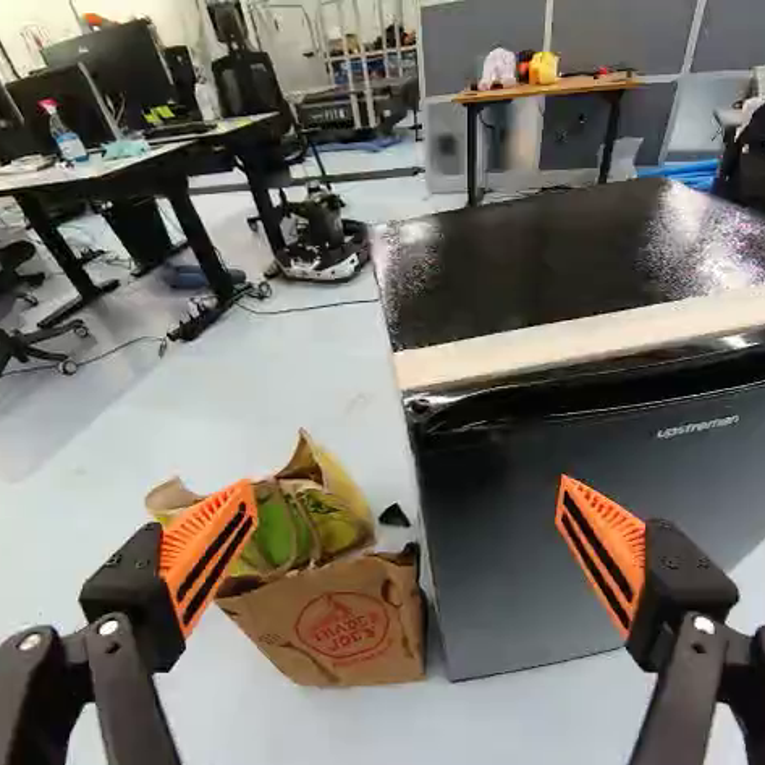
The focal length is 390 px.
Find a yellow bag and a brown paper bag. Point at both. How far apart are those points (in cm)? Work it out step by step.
Yellow bag: pixel (329, 510), depth ≈ 92.9 cm
Brown paper bag: pixel (346, 623), depth ≈ 72.3 cm
Difference in the image plane ≈ 17.3 cm
Depth difference = 92.9 − 72.3 = 20.6 cm
Straight-line distance = √(difference in the image plane² + depth difference²) = √(17.3² + 20.6²) = 26.9 cm
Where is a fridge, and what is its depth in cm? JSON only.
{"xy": [516, 550], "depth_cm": 41.2}
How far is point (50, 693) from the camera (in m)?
0.100
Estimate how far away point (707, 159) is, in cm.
254.5
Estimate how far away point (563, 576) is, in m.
0.478
